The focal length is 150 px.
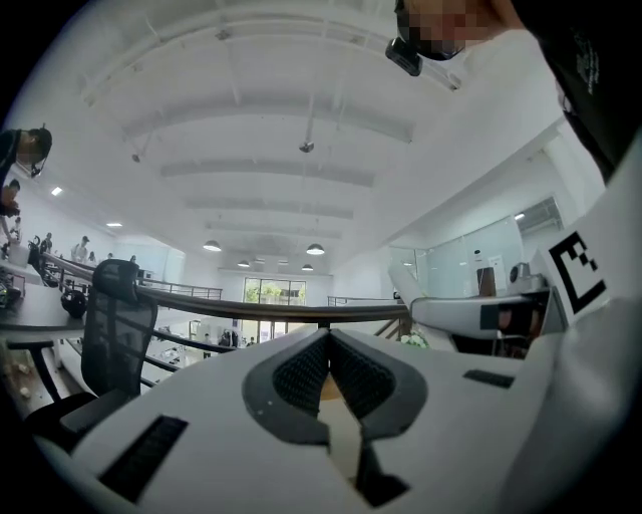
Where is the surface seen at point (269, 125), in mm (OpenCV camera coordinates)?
(-962, -2299, 2100)

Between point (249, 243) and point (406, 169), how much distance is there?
19.646 feet

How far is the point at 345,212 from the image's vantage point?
489.6cm

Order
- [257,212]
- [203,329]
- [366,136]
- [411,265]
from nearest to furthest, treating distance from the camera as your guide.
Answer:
1. [366,136]
2. [411,265]
3. [257,212]
4. [203,329]

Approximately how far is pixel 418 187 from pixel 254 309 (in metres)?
2.733

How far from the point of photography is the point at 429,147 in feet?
5.726

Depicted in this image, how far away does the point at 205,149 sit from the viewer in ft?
7.590

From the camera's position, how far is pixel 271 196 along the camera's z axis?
4.103 m

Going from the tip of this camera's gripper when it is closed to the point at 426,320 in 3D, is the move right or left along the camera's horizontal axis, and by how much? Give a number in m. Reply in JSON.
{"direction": "right", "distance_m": 0.080}

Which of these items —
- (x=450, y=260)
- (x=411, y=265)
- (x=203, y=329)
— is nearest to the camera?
(x=450, y=260)

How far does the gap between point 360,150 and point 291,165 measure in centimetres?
155.4

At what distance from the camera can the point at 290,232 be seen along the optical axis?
5.683m

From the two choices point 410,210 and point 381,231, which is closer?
point 410,210

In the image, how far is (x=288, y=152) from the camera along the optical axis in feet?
8.982

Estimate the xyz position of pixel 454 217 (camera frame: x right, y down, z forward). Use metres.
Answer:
(3.259, -0.969, 3.022)

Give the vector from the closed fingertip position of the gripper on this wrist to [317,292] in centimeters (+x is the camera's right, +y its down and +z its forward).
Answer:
(-29.0, 155.5, 644.2)

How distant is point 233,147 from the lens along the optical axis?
2433 mm

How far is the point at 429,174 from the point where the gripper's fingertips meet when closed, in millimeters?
2673

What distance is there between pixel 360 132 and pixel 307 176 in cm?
150.9

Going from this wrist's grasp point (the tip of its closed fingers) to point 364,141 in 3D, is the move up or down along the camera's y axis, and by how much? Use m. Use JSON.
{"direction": "up", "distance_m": 2.223}

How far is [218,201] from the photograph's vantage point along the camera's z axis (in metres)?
4.055

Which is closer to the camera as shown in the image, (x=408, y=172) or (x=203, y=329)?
(x=408, y=172)

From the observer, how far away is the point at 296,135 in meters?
2.338

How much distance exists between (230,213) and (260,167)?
2343 mm

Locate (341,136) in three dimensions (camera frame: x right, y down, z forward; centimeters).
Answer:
(32.1, -219.2, 232.9)

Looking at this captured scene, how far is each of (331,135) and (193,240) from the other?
18.321 feet
